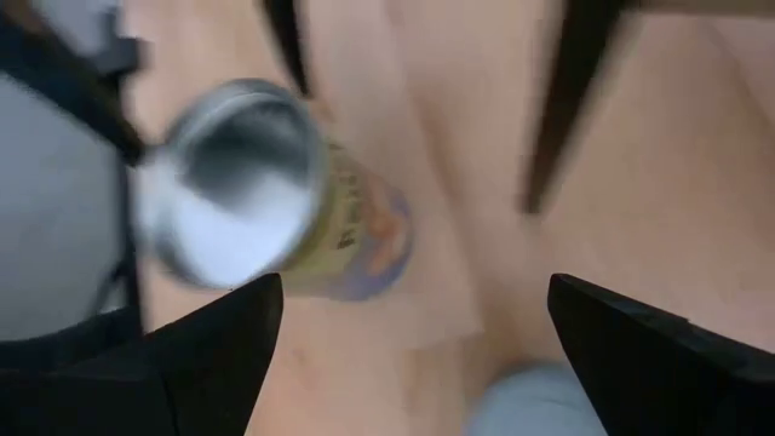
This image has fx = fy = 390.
[INFO] the can at pixel (262,193) in-plane gripper correction: 1.8 inches to the left; 0.9 inches up
[INFO] the can at pixel (262,193) approach depth from the jaw tips: 0.4 inches
